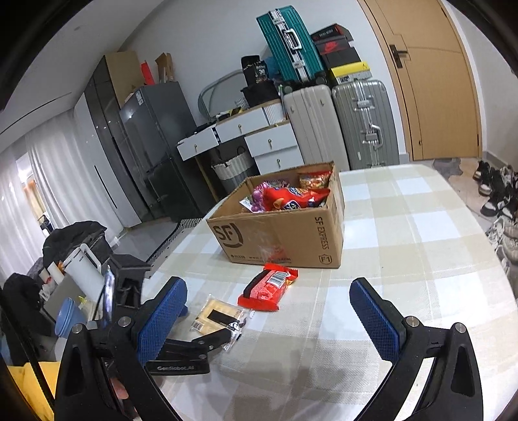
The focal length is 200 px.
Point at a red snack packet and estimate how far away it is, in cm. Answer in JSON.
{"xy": [263, 294], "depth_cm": 24.2}
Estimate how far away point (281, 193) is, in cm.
25.9
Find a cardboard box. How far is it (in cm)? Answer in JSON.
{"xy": [299, 237], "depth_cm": 25.9}
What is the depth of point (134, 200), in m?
2.454
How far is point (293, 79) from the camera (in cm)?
107.0
